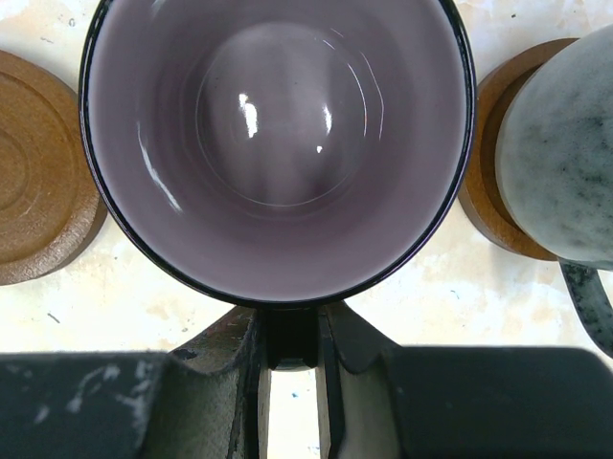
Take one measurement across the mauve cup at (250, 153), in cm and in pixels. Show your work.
Physical size ≈ 8.7 cm
Opposite edges: (86, 153), (467, 153)
Size in the image = 467 - 86 = 381 px
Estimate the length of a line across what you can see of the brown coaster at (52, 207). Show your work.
Physical size ≈ 9.0 cm
Opposite edges: (53, 76), (53, 270)
Size in the image = 270 - 76 = 194 px
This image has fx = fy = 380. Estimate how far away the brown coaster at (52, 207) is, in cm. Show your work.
Depth = focal length · physical size / size in the image = 380 · 9.0 / 194 = 17.6 cm
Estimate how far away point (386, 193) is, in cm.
10.3
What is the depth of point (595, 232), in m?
0.12
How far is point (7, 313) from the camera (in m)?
0.19
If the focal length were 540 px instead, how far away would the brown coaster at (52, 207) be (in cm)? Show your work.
Depth = focal length · physical size / size in the image = 540 · 9.0 / 194 = 25.1 cm
